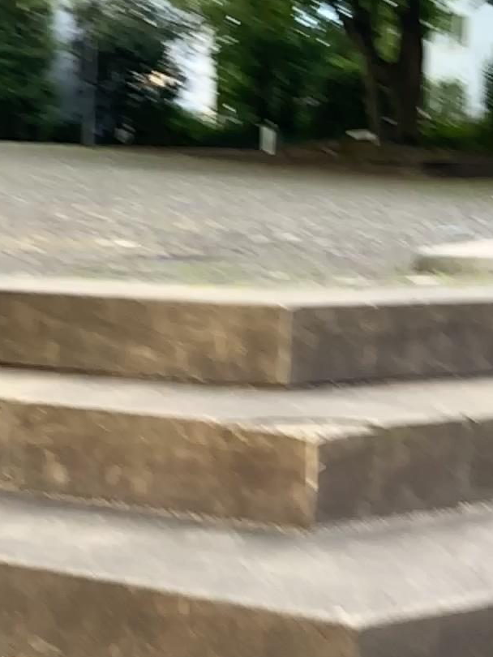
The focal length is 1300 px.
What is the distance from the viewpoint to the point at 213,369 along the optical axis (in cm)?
227

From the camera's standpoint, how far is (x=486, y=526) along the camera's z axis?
1.82 metres

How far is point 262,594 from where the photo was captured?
1585 millimetres

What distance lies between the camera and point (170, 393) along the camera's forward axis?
2.13m

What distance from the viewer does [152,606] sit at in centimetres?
159

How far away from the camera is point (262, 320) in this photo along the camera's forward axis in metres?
2.32

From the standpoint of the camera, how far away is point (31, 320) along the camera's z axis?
2416mm

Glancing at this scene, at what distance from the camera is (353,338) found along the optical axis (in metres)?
2.37
